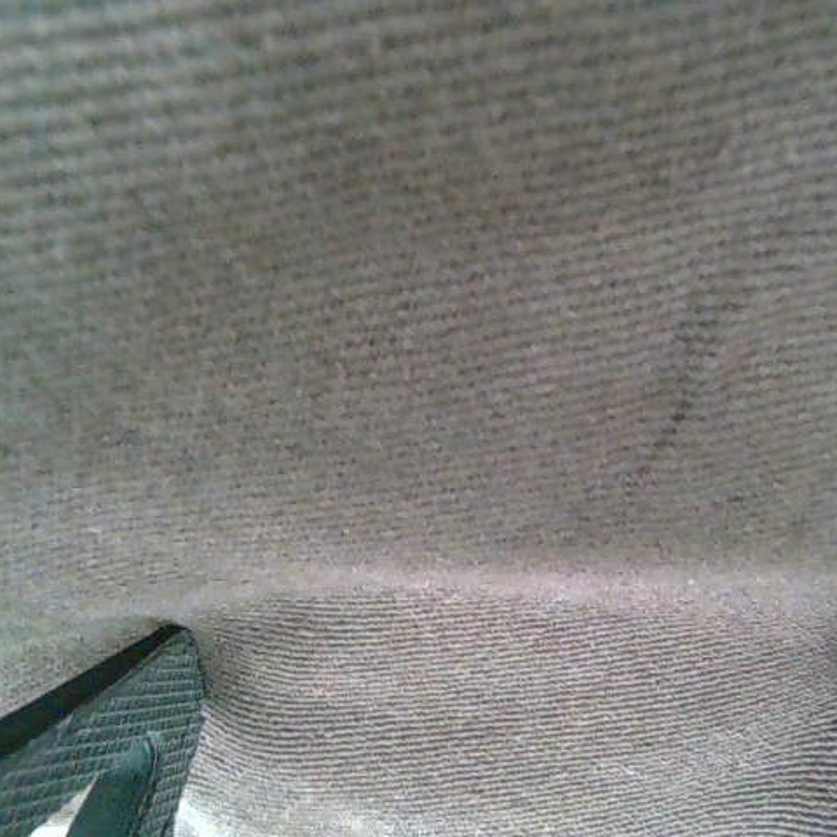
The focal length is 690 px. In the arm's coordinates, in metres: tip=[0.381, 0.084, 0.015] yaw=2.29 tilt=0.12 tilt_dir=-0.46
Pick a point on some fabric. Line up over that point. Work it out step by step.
Fabric: pixel (440, 445)
Where the gripper would land: (528, 660)
Gap right in the picture ≈ -0.008 m
Gap up in the picture ≈ 0.040 m
Picture right, in the arm's axes = (cos(yaw), sin(yaw)) = (cos(2.29), sin(2.29)) = (-0.659, 0.752)
Picture up, in the arm's axes = (-sin(yaw), cos(yaw)) = (-0.752, -0.659)
Move = gap right × picture right + gap up × picture up = -0.008 × (-0.659, 0.752) + 0.040 × (-0.752, -0.659) = (-0.025, -0.032) m
Target = tip + move = (0.381, 0.084) + (-0.025, -0.032) = (0.356, 0.052) m
Distance to move = √((-0.025)² + (-0.032)²) = 0.041 m
Already lined up (within 0.02 m)? 0.041 ≥ 0.02, so no
